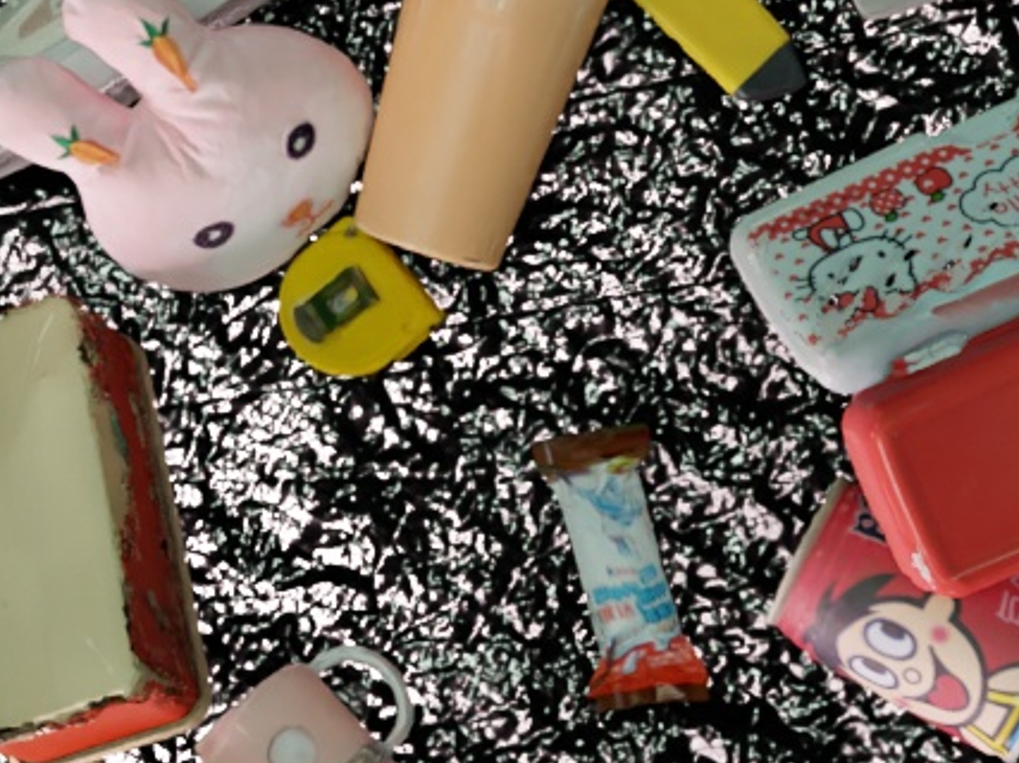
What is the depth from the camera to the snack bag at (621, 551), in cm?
82.1
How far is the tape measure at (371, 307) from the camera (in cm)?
86.6
